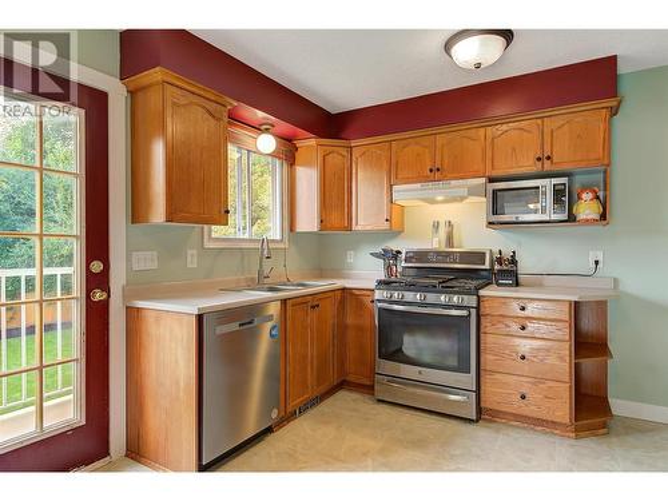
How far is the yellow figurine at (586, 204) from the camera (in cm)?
255.9
